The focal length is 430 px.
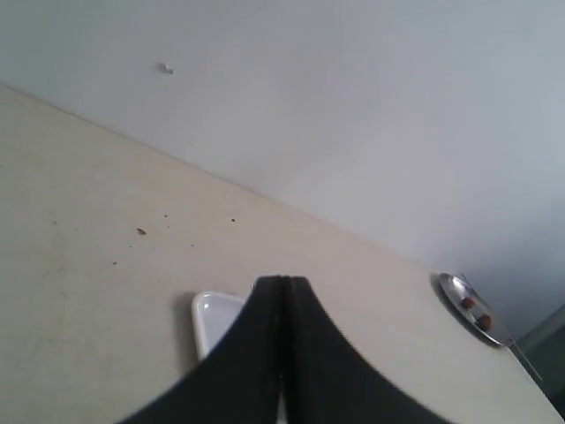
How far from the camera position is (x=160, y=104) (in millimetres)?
636

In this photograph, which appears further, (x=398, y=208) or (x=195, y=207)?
(x=398, y=208)

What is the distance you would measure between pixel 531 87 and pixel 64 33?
755 mm

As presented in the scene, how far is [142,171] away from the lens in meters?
0.607

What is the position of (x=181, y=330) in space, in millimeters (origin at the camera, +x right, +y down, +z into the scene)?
(-98, 137, 432)

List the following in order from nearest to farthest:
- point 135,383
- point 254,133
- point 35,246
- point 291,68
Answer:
point 135,383
point 35,246
point 291,68
point 254,133

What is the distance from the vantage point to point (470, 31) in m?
0.691

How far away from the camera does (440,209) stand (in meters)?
0.921

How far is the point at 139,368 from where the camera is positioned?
0.372m

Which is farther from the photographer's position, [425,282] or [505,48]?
[425,282]

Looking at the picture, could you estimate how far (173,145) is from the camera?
0.681m

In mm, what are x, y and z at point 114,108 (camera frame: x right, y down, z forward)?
(-237, -119, 624)

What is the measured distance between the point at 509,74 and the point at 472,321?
50.4 cm

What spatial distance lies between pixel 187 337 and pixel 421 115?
1.799 ft

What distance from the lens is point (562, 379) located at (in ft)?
3.512

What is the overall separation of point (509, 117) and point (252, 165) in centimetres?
48.7

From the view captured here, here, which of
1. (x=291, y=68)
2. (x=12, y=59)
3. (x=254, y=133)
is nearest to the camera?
(x=12, y=59)

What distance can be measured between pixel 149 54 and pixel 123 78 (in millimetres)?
51

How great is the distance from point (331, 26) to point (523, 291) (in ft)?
3.138

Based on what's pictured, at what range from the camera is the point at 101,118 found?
628 mm

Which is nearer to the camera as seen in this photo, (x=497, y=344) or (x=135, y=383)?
(x=135, y=383)

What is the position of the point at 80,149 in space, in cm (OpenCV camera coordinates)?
(-25.6, -5.4, 56.0)

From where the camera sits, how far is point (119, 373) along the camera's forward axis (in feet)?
1.177
